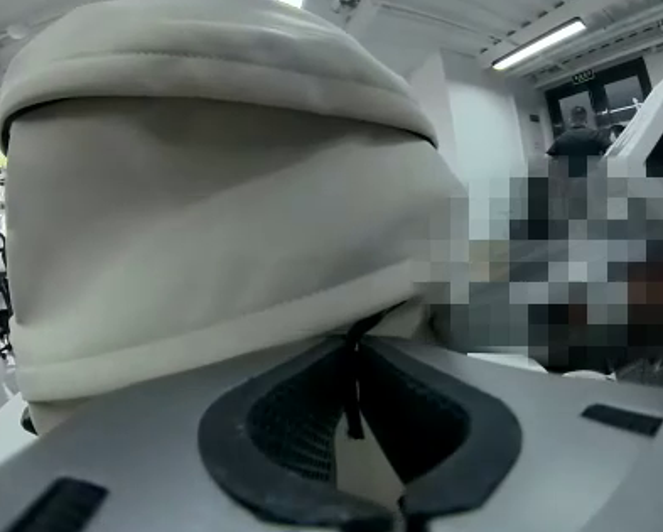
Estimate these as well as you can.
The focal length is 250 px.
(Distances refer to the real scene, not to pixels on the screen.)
The Euclidean distance from point <270, 311> to point <188, 230> measures 0.052 m.
Point <204, 262> has a depth from the camera of 0.106 m.
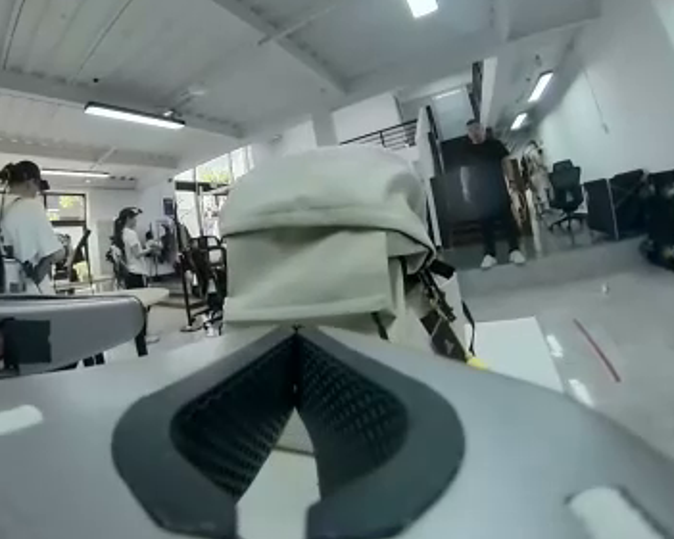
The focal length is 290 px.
The Euclidean distance from point <532, 125> to point <196, 114> measures 5.458 m.
Point <219, 52> has a depth from the camera of 2.045 m.
